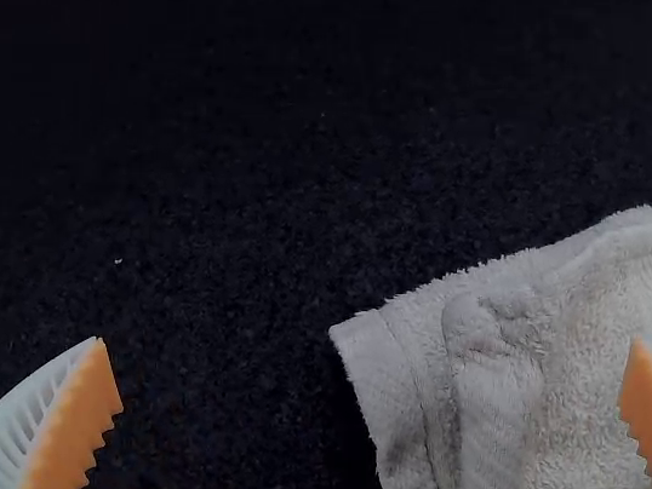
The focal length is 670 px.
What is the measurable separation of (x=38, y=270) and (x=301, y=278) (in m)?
0.087

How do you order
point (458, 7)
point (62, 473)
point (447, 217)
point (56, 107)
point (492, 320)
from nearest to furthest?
point (62, 473) < point (492, 320) < point (447, 217) < point (56, 107) < point (458, 7)

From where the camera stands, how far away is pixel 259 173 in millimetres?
216

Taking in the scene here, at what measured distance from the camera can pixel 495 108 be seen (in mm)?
234

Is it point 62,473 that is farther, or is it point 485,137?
point 485,137

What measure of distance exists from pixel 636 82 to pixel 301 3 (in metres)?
0.144

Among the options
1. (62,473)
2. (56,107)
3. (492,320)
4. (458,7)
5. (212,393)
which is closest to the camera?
(62,473)

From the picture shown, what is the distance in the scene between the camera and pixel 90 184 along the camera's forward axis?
0.213 metres

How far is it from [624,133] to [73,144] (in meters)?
0.206

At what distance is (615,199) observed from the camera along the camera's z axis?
21.6 cm

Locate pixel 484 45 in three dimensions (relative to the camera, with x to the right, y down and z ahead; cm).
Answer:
(6.2, -8.0, 25.1)

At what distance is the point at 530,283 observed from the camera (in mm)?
121

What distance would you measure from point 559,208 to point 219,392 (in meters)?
0.125

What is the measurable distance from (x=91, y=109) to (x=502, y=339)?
0.177 meters

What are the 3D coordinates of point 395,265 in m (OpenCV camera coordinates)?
(0.021, 0.006, 0.201)

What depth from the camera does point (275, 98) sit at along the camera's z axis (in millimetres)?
232

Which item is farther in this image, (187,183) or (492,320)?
(187,183)

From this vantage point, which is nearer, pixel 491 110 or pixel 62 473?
pixel 62 473

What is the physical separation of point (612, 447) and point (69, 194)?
0.182m

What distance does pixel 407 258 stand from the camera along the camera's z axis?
0.664 feet

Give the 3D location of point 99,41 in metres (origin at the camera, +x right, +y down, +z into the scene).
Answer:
(-0.095, -0.083, 0.248)

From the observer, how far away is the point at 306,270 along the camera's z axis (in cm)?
19.9

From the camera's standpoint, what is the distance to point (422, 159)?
0.725ft
